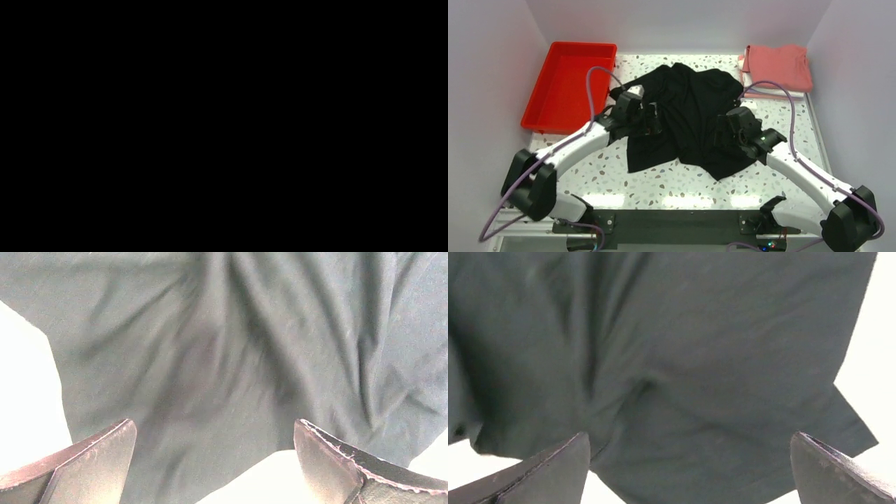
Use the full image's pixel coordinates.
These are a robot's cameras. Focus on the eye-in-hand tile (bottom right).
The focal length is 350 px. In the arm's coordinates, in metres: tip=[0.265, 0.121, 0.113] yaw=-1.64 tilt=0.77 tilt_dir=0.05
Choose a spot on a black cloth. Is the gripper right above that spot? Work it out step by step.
Black cloth: pixel (704, 475)
Spot straight below the gripper: (707, 409)
Error right in the image ~ -0.003 m
Error up in the image ~ -0.049 m
Image right, in the arm's axes = (cos(yaw), sin(yaw)) = (cos(-1.64), sin(-1.64)) = (-0.069, -0.998)
Image up, in the arm's axes = (-sin(yaw), cos(yaw)) = (0.998, -0.069)
Move = error right * image right + error up * image up = -0.003 * (-0.069, -0.998) + (-0.049) * (0.998, -0.069) = (-0.049, 0.006) m
Target = tip + move = (0.265, 0.121) + (-0.049, 0.006) = (0.216, 0.127) m
Length of the move = sqrt((-0.049)**2 + 0.006**2) = 0.049 m
Lined up (within 0.02 m)? 0.049 >= 0.02, so no
